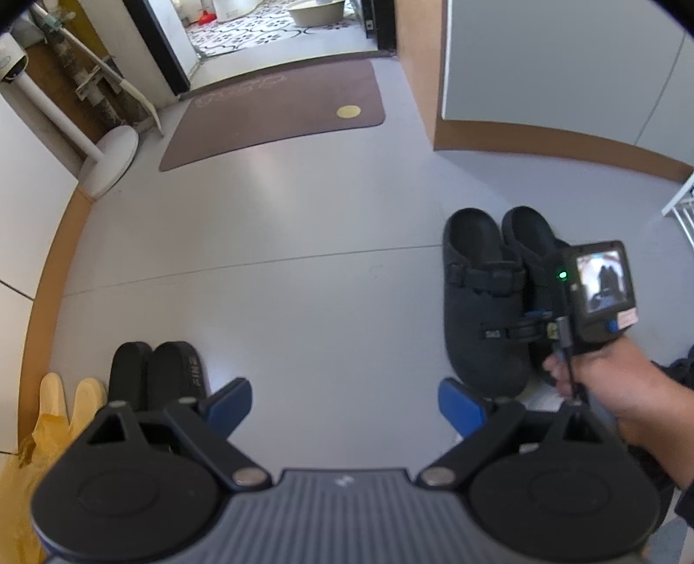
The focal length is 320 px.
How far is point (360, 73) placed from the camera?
0.732 m

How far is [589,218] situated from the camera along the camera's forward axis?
49.4 centimetres

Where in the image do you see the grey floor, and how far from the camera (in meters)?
(282, 268), 0.521 meters

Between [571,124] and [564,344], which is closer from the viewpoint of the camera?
[564,344]

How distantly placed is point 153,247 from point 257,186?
258mm

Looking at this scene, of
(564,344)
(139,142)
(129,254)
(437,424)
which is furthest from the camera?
(139,142)

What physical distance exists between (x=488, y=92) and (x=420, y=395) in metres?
0.514

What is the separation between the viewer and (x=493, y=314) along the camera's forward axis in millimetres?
387

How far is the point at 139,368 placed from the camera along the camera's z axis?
0.449 meters

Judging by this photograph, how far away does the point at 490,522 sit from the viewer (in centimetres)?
4.7

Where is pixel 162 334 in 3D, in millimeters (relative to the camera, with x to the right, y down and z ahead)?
(-329, 52, 504)

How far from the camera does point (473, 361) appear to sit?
1.299 feet

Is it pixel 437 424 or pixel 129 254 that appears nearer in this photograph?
pixel 437 424

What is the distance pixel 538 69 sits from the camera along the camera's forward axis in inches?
13.95

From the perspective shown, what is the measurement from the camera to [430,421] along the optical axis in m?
0.408

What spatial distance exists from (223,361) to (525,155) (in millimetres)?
721

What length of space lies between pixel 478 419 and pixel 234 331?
0.450 m

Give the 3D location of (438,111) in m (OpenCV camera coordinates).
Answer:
(0.168, -0.357, 0.495)
